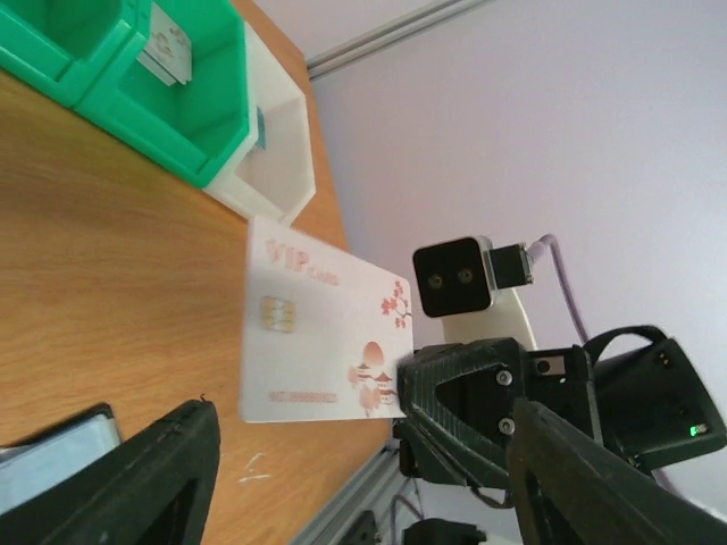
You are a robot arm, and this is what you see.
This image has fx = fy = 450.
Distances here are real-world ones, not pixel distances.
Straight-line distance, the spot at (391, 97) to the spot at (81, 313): 669 mm.
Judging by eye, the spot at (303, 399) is 119 mm from the camera.
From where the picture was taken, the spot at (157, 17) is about 399 mm away.
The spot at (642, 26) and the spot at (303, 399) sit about 810 mm from each other.
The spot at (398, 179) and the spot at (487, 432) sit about 636 mm from each other.
